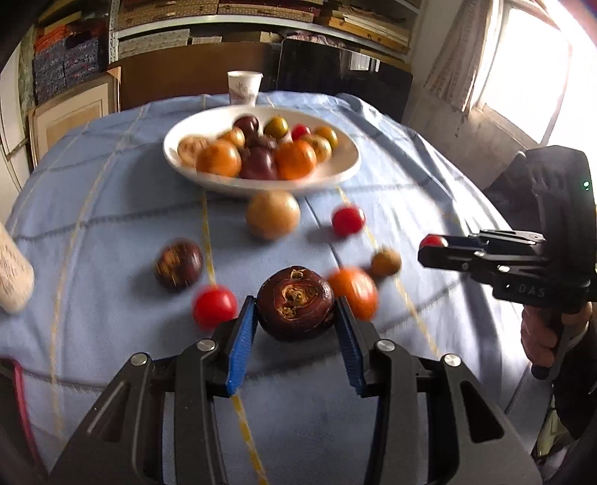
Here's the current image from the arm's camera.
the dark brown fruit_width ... 39 mm.
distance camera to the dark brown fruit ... 111 mm.
